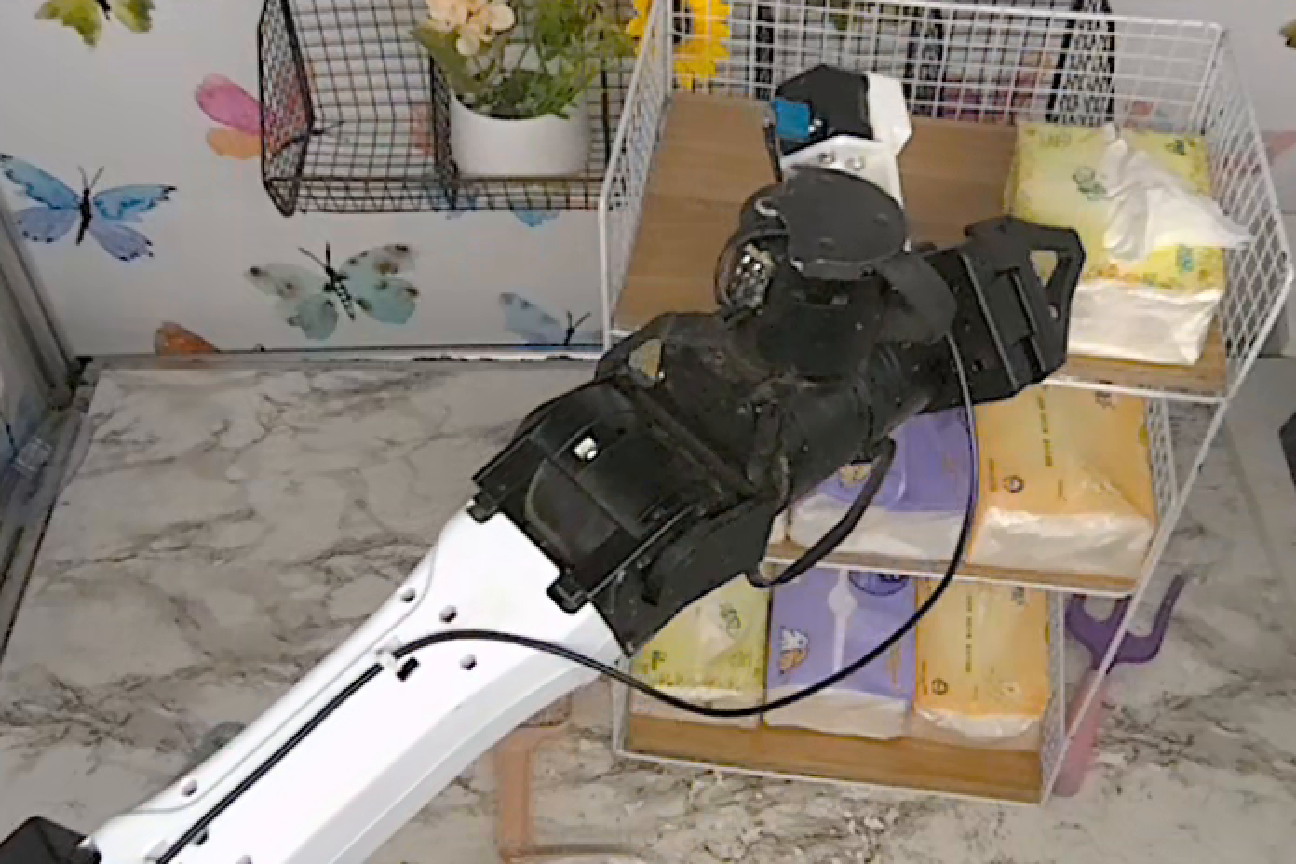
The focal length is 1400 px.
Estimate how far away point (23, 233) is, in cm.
115.6
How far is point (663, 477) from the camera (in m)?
0.47
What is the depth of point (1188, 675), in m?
1.04
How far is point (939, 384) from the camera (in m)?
0.56
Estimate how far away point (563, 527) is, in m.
0.47
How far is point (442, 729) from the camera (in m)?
0.46
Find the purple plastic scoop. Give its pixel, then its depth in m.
(1097, 637), 1.058 m
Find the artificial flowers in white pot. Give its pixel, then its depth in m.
(524, 64), 0.946 m
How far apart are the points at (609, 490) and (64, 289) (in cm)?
90.0
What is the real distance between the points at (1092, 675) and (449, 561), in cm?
68.1
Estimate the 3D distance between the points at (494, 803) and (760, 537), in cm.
53.1
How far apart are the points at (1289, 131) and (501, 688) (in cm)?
90.1
